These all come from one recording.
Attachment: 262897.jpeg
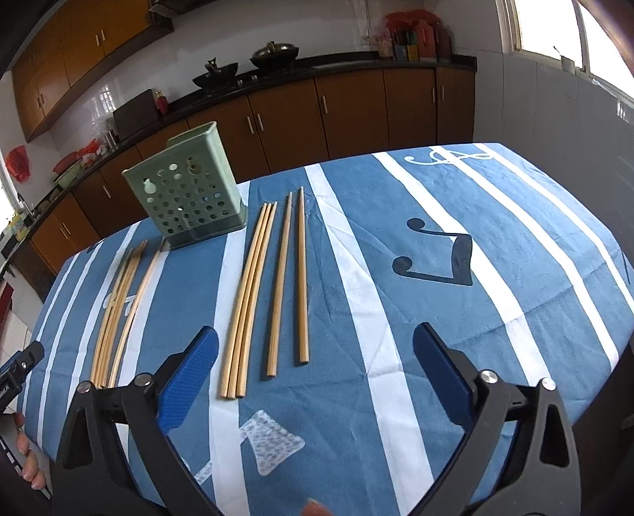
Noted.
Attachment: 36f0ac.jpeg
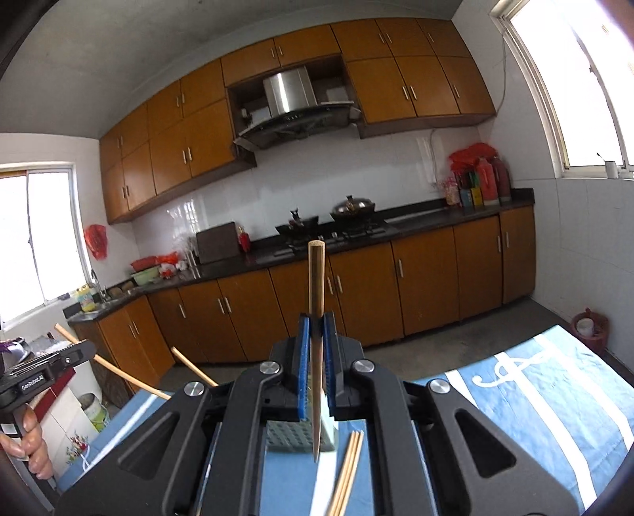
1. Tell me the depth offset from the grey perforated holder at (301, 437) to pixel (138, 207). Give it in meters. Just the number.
1.378
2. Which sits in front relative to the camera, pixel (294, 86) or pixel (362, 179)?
pixel (294, 86)
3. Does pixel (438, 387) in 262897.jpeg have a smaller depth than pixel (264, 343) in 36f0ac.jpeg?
Yes.
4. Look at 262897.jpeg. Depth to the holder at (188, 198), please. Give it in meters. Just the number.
0.269
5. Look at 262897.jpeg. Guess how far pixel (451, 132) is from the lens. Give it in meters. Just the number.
1.368
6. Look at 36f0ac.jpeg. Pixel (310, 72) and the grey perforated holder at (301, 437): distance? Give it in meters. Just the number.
2.067
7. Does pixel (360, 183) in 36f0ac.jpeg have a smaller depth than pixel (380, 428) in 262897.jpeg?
No.
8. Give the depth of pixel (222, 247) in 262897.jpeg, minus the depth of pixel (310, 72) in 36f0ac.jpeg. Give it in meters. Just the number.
-1.185
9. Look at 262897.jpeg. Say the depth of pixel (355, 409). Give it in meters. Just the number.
0.146
